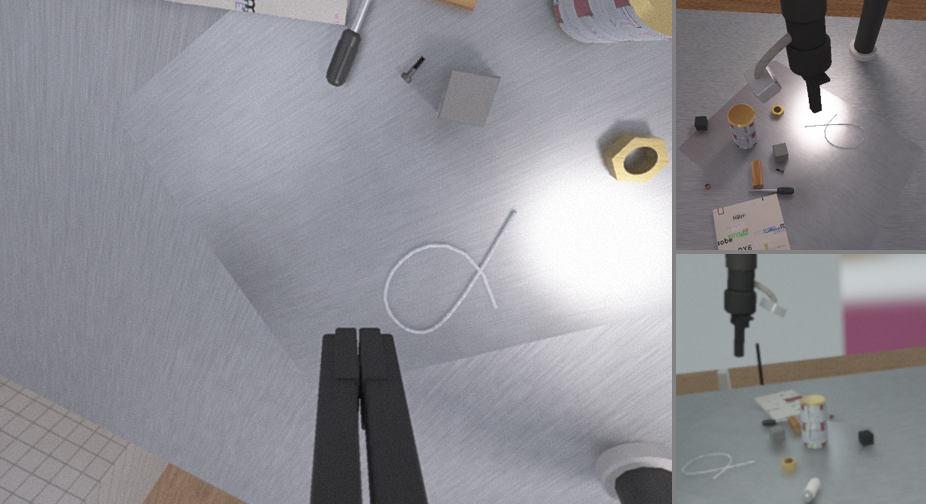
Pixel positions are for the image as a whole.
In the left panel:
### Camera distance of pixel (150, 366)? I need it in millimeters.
559 mm.

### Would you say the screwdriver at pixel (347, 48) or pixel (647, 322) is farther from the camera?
pixel (647, 322)

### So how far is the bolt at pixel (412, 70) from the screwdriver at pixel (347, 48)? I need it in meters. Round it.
Looks like 0.05 m.

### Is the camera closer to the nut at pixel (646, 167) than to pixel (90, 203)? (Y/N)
Y

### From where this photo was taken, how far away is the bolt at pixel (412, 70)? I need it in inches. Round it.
I'd estimate 11 in.

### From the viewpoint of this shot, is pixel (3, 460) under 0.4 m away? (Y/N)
N

